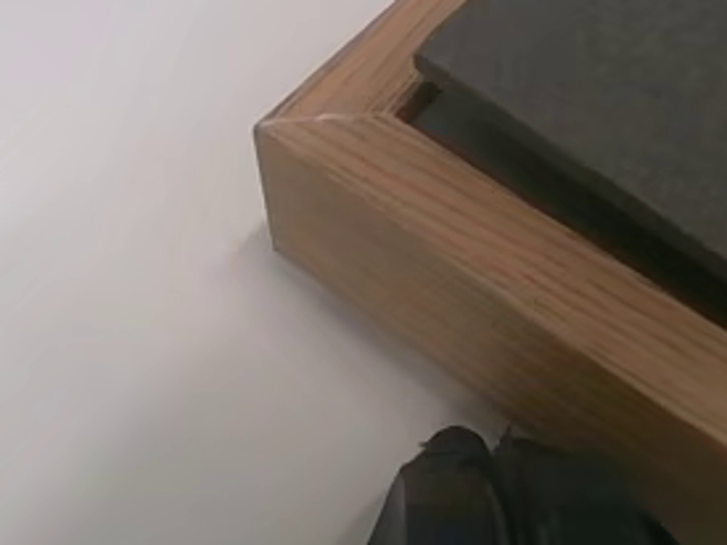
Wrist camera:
What depth would a depth sensor at the camera report for the spot at pixel x=46, y=260? Use metres. Just the number. 0.122
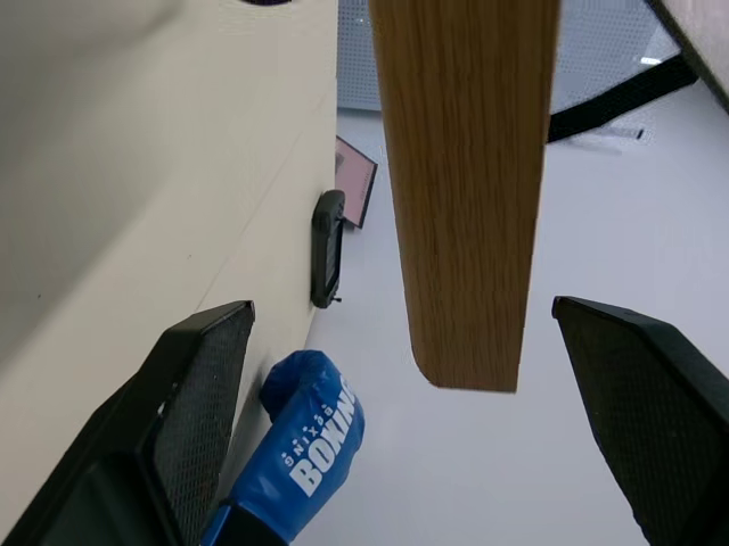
What depth would a depth sensor at the camera report for the spot at pixel x=660, y=400? Use metres. Just the number. 0.068
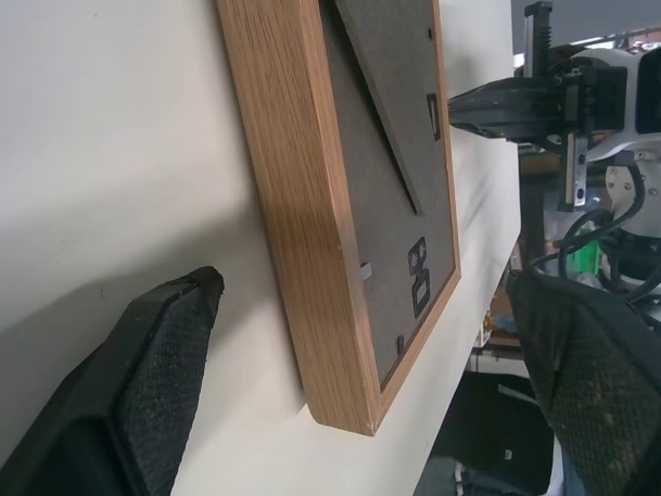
What depth would a depth sensor at the camera report for the spot at pixel x=268, y=178? Use metres. Just the number. 0.105
